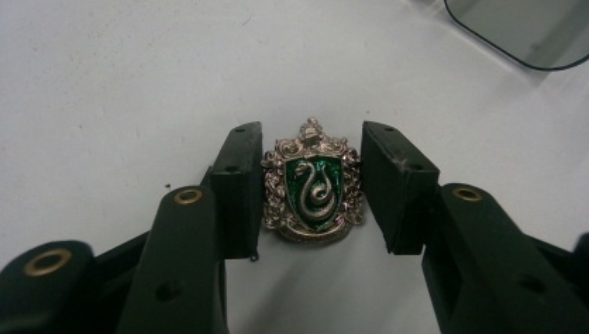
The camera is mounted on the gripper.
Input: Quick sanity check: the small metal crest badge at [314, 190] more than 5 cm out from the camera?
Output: Yes
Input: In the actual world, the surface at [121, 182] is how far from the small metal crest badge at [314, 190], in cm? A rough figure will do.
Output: 7 cm
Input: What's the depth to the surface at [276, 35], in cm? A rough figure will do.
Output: About 13 cm.
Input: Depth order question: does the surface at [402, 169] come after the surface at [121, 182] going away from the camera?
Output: No
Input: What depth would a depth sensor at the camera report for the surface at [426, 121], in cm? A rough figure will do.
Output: Estimated at 12 cm.
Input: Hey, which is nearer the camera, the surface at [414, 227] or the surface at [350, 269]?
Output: The surface at [414, 227] is closer.
